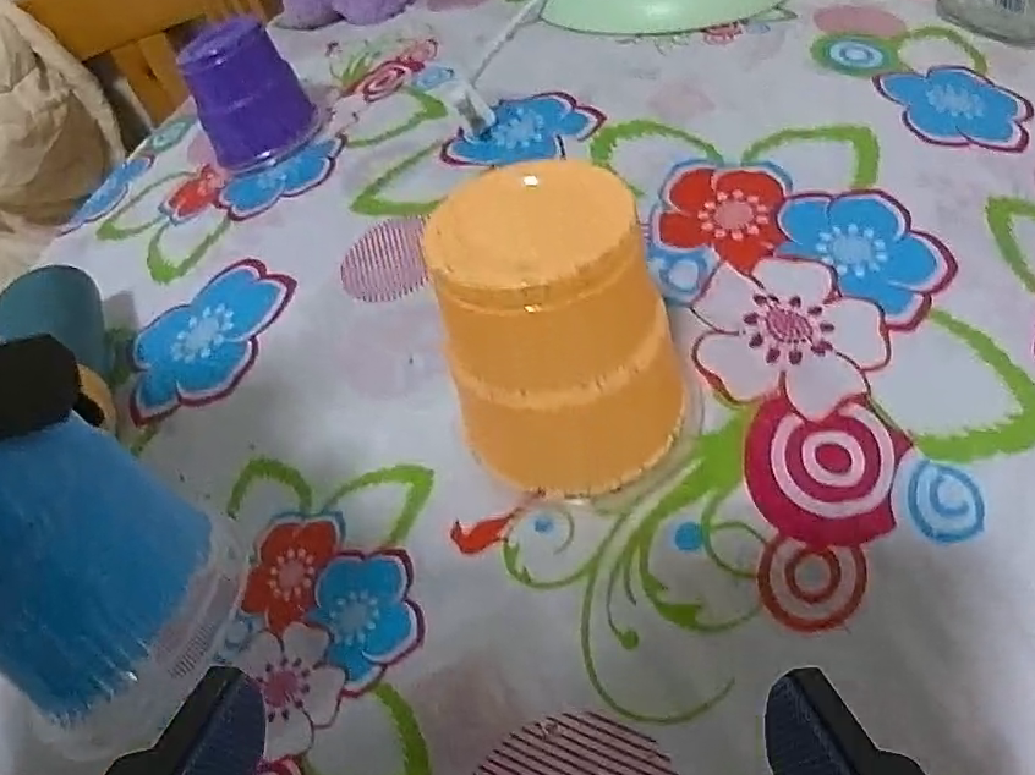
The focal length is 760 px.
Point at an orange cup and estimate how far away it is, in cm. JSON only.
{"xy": [562, 339], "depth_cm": 17.1}
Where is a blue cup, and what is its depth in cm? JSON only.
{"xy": [54, 570], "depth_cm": 13.0}
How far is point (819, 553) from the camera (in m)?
0.192
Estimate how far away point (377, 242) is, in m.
0.315
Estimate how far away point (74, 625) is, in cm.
13.4
